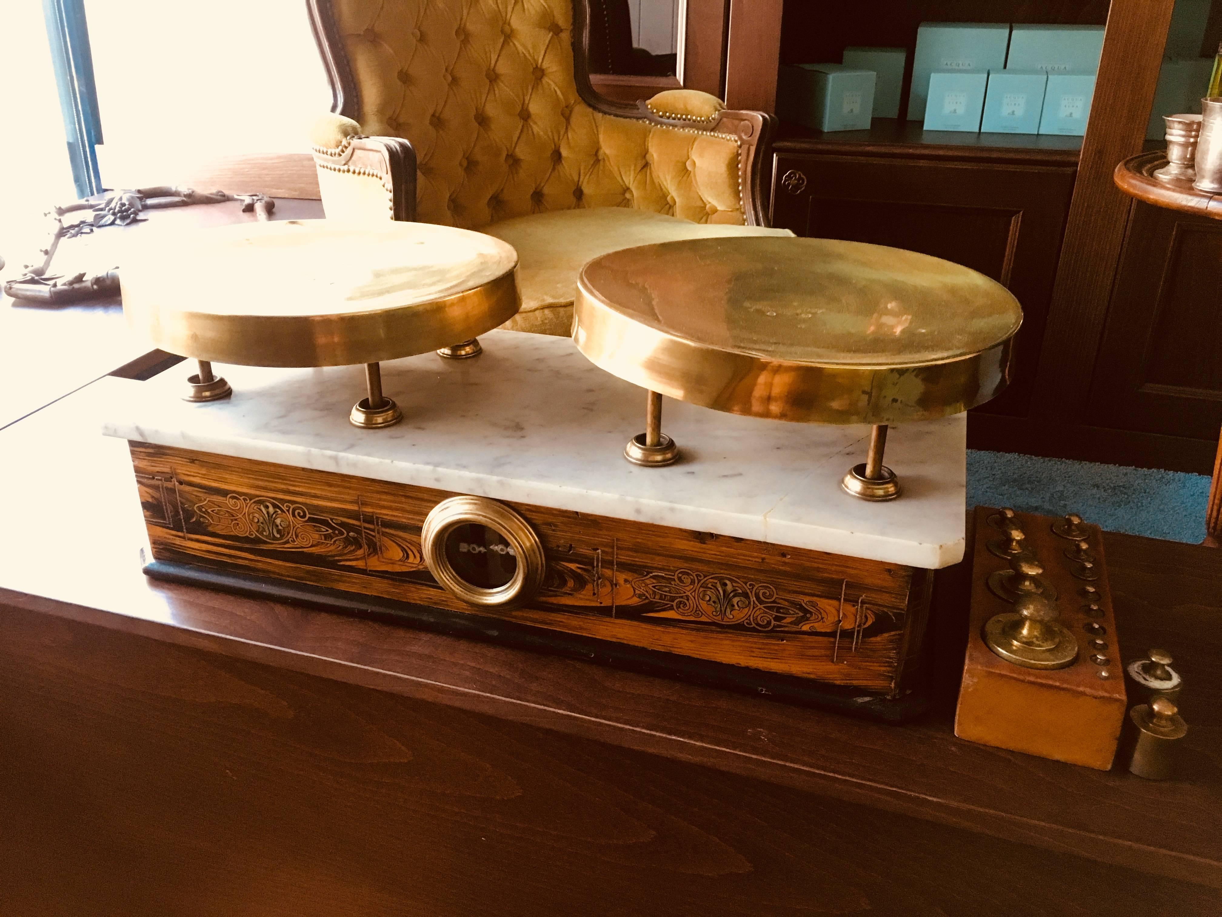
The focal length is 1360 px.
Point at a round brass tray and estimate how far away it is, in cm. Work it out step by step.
Pixel: (800, 333)
Endpoints: (577, 311), (1009, 351)
Apparent span = √((1009 - 577)² + (351 - 311)²) = 434 px
Physical span ≈ 22.6 cm
Distance = focal length · physical span / apparent span = 1360 · 22.6 / 434 = 70.8 cm
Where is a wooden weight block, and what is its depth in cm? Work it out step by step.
Pixel: (1030, 692)
Endpoints: (1028, 514), (1055, 758)
Apparent span = √((1055 - 1028)² + (758 - 514)²) = 245 px
Physical span ≈ 13.2 cm
Distance = focal length · physical span / apparent span = 1360 · 13.2 / 245 = 73.3 cm
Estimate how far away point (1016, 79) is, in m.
1.836
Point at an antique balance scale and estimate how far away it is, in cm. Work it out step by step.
Pixel: (552, 446)
Endpoints: (125, 404), (962, 483)
Apparent span = √((962 - 125)² + (483 - 404)²) = 841 px
Physical span ≈ 48.9 cm
Distance = focal length · physical span / apparent span = 1360 · 48.9 / 841 = 79.1 cm
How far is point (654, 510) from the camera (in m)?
0.744
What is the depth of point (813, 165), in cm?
184.4
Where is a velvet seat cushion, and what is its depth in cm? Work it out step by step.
Pixel: (581, 246)
Endpoints: (519, 273), (788, 231)
Apparent span = √((788 - 519)² + (273 - 231)²) = 272 px
Physical span ≈ 31.6 cm
Distance = focal length · physical span / apparent span = 1360 · 31.6 / 272 = 158.0 cm
